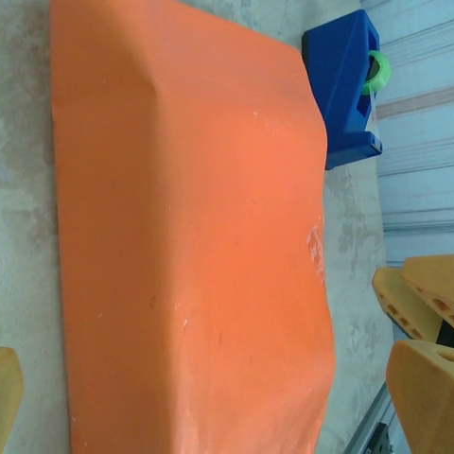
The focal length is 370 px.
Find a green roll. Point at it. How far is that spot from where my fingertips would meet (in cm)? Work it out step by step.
Where the fingertips would meet: at (199, 359), depth: about 9.4 cm
Green roll: at (380, 71), depth: about 38.2 cm
Forward = object depth - fingertip depth = 38.2 - 9.4 = 28.8 cm
Right of the fingertips: about 19.1 cm
Down from the fingertips: about -19.4 cm
Distance = sqrt(forward^2 + right^2 + down^2) = sqrt(28.8^2 + 19.1^2 + (-19.4)^2) = 39.6 cm
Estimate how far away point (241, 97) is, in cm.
17.3
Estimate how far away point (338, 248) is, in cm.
46.1
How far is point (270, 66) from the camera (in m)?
0.20
